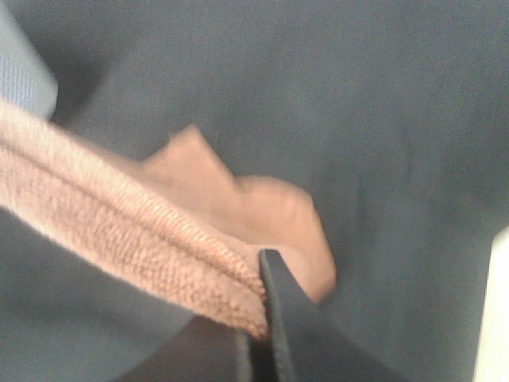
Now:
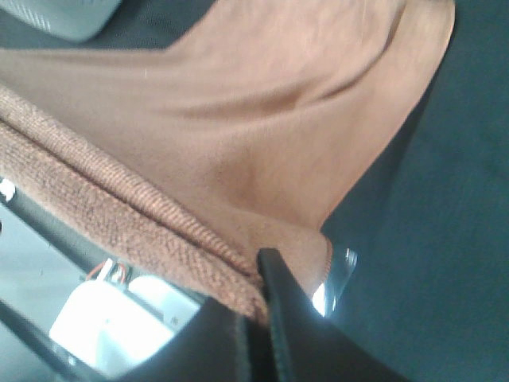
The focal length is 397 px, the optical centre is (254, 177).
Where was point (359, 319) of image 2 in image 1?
out of view
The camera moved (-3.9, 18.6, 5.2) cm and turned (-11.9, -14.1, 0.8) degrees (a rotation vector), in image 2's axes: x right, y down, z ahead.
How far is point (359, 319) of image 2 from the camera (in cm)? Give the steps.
Same point in image 1: out of view, so can't triangulate
Depth by eye ≈ 35.8 cm
